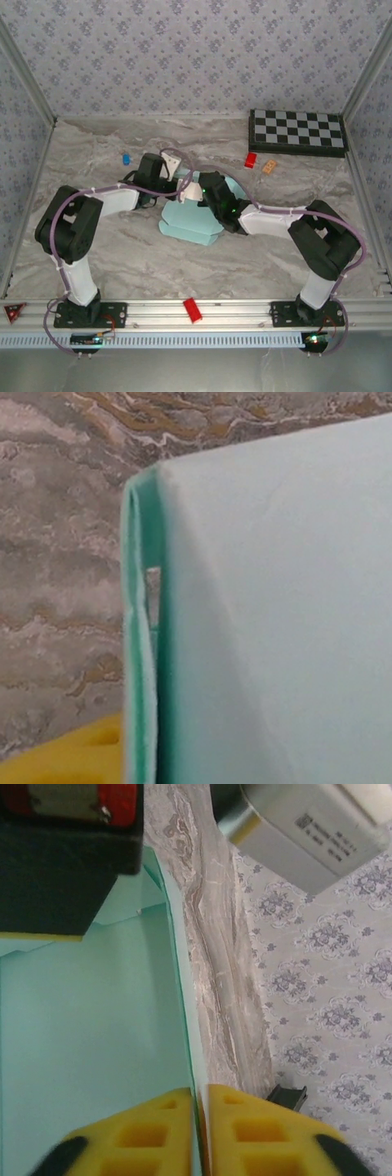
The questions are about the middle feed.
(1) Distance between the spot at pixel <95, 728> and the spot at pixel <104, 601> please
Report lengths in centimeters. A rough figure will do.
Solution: About 7 cm apart.
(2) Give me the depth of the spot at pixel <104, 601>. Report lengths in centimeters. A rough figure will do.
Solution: Estimated at 15 cm.
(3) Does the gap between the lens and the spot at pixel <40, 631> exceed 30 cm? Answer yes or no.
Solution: No.
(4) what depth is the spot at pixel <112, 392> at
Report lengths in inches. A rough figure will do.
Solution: Estimated at 6 in.
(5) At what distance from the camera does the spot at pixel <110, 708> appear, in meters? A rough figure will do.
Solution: The camera is 0.14 m from the spot at pixel <110, 708>.
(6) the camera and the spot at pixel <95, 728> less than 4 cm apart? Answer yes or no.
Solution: No.
